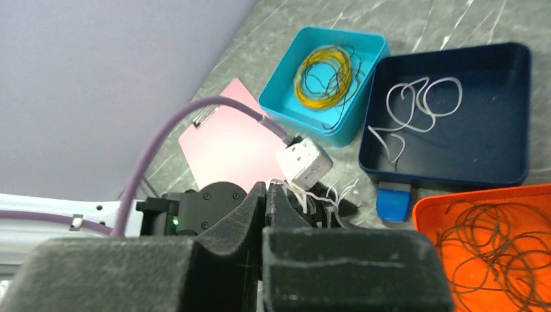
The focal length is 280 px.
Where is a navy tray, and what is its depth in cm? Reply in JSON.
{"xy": [471, 152], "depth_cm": 37.0}
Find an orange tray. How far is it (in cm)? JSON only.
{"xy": [435, 218], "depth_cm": 36.4}
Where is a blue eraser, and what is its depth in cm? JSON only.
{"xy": [393, 192], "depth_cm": 38.4}
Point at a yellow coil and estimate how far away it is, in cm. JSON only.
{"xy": [331, 55], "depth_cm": 53.8}
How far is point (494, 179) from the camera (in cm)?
34.6
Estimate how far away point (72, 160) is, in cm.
63.1
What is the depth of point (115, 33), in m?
0.588
